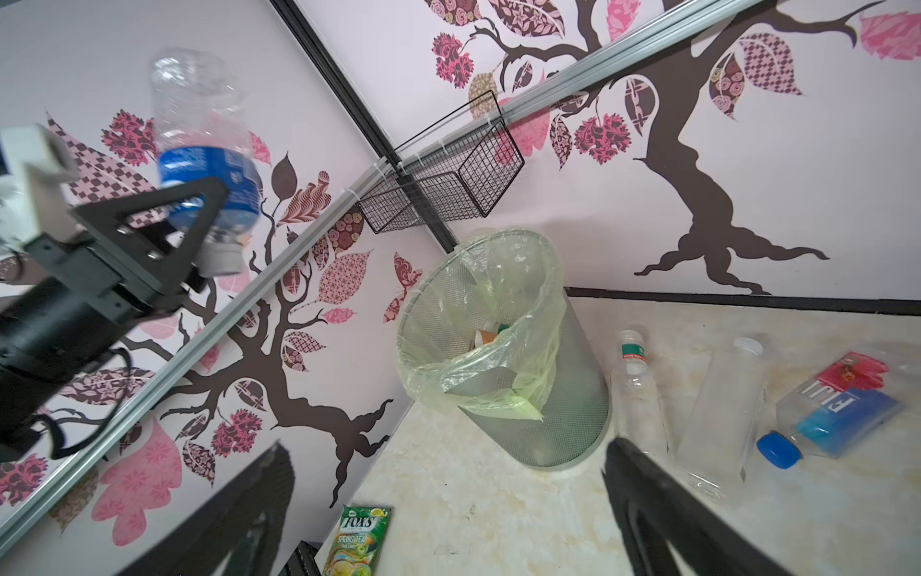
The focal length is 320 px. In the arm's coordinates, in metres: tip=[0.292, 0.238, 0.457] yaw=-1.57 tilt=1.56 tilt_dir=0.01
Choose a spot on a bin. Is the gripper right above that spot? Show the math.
Bin: at (573, 399)
Spot straight below the gripper: below the picture
Offset right in the picture ≈ 0.009 m
Offset up in the picture ≈ 0.259 m
Picture right, in the arm's axes = (cos(yaw), sin(yaw)) = (cos(-1.57), sin(-1.57)) = (0.001, -1.000)
Picture up, in the arm's axes = (-sin(yaw), cos(yaw)) = (1.000, 0.001)
Move = offset right × picture right + offset up × picture up = 0.009 × (0.001, -1.000) + 0.259 × (1.000, 0.001) = (0.259, -0.009) m
Target = tip + move = (0.292, 0.238) + (0.259, -0.009) = (0.551, 0.229) m
Distance to move = √(0.259² + (-0.009)²) = 0.259 m
Lined up (within 0.02 m)? 0.259 ≥ 0.02, so no
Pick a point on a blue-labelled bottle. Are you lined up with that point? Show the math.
Blue-labelled bottle: at (199, 114)
Spot straight below the gripper: below the picture
Offset right in the picture ≈ -0.119 m
Offset up in the picture ≈ 0.215 m
Picture right, in the arm's axes = (cos(yaw), sin(yaw)) = (cos(-1.57), sin(-1.57)) = (0.001, -1.000)
Picture up, in the arm's axes = (-sin(yaw), cos(yaw)) = (1.000, 0.001)
Move = offset right × picture right + offset up × picture up = -0.119 × (0.001, -1.000) + 0.215 × (1.000, 0.001) = (0.215, 0.119) m
Target = tip + move = (0.292, 0.238) + (0.215, 0.119) = (0.507, 0.357) m
Distance to move = √(0.215² + 0.119²) = 0.246 m
Lined up (within 0.02 m)? 0.246 ≥ 0.02, so no
